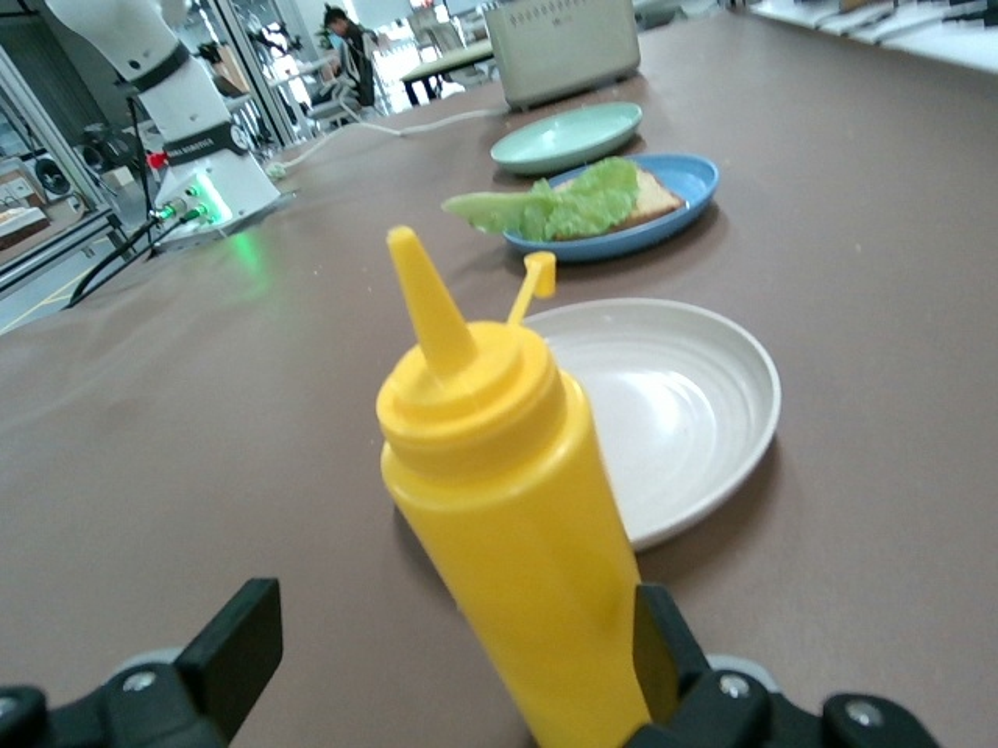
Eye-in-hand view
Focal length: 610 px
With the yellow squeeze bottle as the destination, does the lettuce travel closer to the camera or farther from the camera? Closer
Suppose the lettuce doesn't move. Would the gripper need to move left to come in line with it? No
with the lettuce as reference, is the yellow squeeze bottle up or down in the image Down
